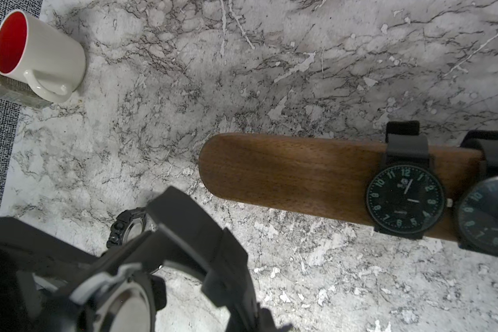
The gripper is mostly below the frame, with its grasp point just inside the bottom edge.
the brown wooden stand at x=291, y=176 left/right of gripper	right
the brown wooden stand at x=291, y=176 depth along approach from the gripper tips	10.0 cm
